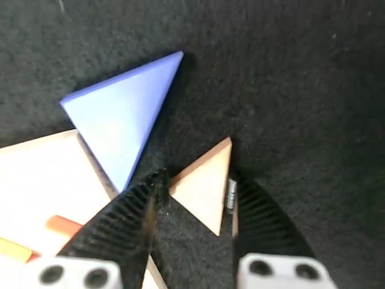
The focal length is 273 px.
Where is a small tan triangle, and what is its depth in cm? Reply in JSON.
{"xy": [204, 189], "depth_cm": 12.0}
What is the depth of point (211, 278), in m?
0.16
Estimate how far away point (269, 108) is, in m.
0.11
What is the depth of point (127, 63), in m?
0.10
